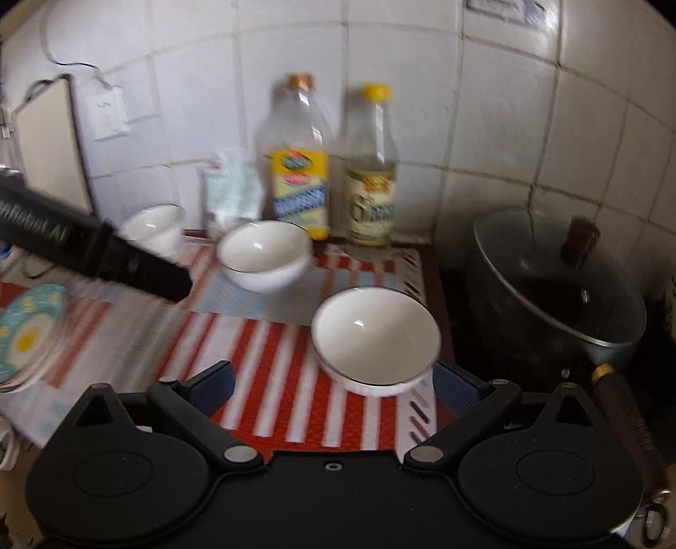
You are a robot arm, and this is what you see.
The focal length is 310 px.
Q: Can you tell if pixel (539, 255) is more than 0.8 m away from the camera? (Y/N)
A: N
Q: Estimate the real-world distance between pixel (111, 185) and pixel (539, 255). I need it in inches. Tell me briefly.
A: The 3D distance between pixel (111, 185) and pixel (539, 255) comes to 29.4 in.
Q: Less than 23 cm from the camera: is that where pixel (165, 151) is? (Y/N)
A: N
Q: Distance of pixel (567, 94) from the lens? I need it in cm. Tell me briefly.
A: The camera sees pixel (567, 94) at a depth of 28.9 cm.
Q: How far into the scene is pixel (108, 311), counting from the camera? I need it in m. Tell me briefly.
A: The distance between the lens and pixel (108, 311) is 0.374 m.
